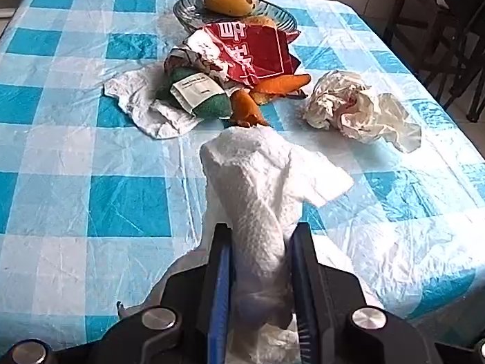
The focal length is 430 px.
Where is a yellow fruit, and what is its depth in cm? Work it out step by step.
Pixel: (235, 3)
Opposite edges: (204, 3), (255, 3)
Apparent size = 255 - 204 = 51 px
Physical size ≈ 6.6 cm
Depth = focal length × physical size / apparent size = 430 × 6.6 / 51 = 55.6 cm
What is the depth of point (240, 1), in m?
0.524
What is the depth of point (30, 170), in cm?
27.8
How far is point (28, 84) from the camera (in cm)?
35.3
